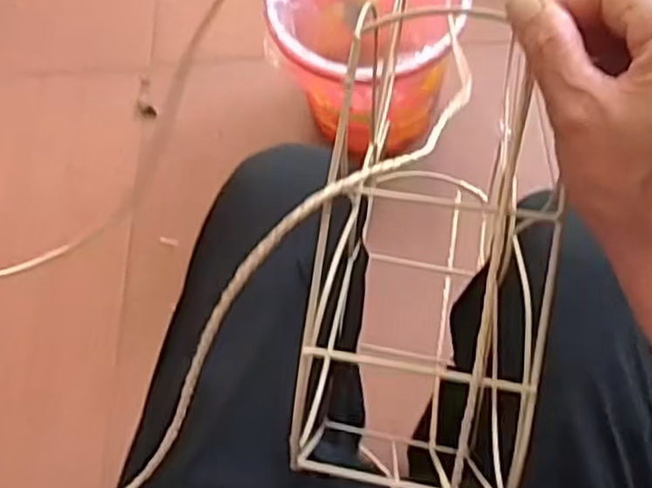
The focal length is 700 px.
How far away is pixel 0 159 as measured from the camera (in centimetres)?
104.2

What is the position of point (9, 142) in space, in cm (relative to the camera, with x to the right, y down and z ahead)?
(-46.3, -15.9, 104.7)

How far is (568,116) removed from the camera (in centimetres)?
27.9

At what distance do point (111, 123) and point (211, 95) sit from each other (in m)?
0.151

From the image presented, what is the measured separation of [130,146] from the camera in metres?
1.045

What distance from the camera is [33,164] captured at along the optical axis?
40.92 inches

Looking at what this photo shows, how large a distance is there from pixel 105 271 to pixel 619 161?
0.826 m

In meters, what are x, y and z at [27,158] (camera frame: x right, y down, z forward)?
(-0.432, -0.135, 1.041)

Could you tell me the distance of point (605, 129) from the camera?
273mm

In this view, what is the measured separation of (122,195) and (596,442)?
2.576 feet

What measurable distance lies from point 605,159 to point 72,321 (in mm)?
831

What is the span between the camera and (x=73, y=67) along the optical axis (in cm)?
107.3

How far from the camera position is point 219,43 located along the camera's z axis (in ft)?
3.501

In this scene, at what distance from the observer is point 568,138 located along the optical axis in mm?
281

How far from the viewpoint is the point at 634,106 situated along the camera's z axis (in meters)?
0.268

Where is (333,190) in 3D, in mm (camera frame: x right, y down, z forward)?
(4, -28, 337)

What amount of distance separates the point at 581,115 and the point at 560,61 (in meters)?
0.026
